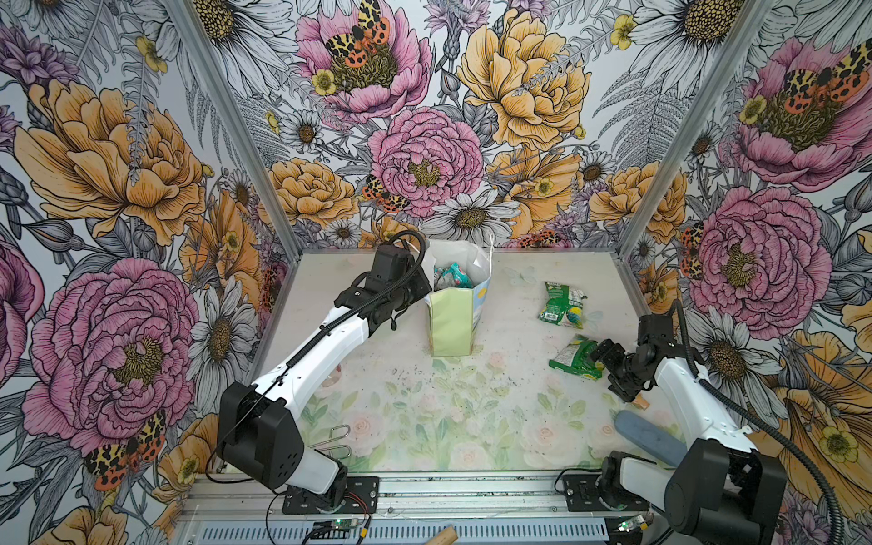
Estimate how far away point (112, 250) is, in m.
0.586
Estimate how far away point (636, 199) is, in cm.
112.0
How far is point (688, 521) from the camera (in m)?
0.418
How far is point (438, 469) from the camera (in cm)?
79.3
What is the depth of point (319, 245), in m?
1.258
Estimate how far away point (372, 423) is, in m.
0.862
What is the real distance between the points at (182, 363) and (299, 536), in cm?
44.1
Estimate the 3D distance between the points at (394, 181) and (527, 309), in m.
0.574
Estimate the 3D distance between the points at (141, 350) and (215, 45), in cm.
68.5
